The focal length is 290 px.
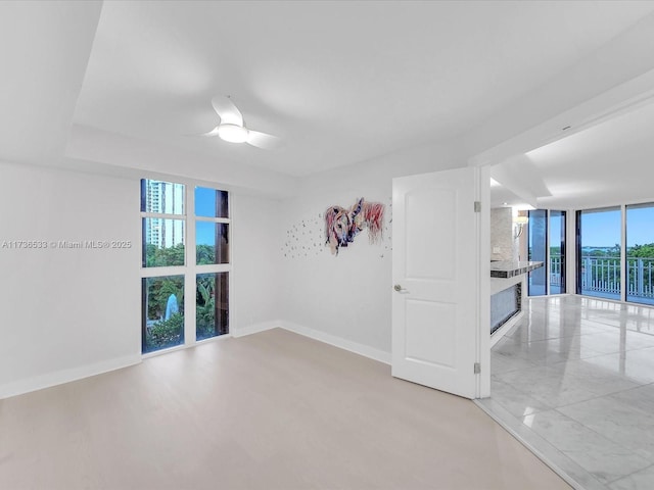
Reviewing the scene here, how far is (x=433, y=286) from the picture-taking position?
2797 millimetres

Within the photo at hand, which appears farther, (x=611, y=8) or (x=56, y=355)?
(x=56, y=355)

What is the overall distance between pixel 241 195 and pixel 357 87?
2.96m

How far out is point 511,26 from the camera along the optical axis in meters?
1.43

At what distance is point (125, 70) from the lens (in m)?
1.76

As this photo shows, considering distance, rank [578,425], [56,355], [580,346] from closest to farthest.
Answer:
1. [578,425]
2. [56,355]
3. [580,346]

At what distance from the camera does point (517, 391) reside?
2.71 metres

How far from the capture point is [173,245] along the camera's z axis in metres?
3.92

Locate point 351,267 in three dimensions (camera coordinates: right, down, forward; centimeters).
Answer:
(32, 30, 389)

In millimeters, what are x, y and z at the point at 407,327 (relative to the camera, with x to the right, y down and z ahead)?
(814, 835, 2984)

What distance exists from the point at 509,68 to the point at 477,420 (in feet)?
8.12

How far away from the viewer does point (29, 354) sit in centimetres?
282

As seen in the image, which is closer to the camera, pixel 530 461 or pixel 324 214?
pixel 530 461

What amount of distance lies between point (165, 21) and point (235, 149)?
192 centimetres

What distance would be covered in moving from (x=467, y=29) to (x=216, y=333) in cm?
441

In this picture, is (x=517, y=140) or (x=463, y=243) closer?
(x=517, y=140)

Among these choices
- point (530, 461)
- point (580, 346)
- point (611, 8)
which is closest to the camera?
point (611, 8)

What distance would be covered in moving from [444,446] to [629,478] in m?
0.99

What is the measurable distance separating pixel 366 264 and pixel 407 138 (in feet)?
5.10

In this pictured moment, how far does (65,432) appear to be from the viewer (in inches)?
84.5

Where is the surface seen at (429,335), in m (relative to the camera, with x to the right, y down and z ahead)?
(0.99, 0.87, 2.83)

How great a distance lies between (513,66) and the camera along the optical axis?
1748mm

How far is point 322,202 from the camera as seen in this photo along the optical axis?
169 inches
